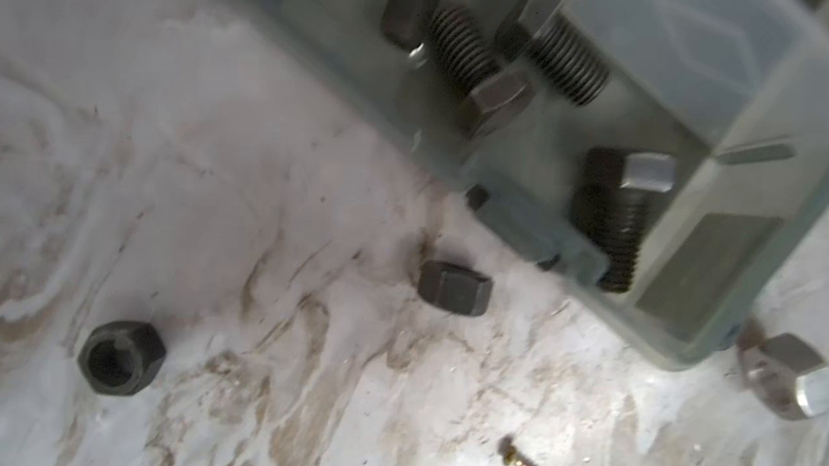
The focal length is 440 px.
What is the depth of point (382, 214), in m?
0.149
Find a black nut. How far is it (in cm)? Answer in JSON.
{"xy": [123, 349], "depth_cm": 14.6}
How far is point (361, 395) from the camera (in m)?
0.155
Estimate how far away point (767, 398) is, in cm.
14.9
